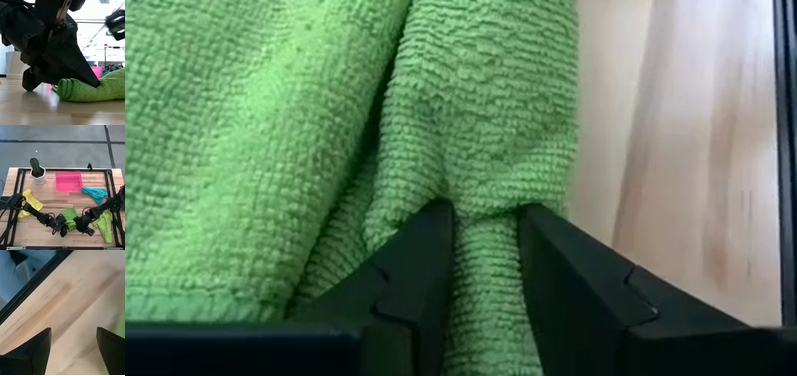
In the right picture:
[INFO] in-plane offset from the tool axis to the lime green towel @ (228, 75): 2 inches left, 1 inch up.
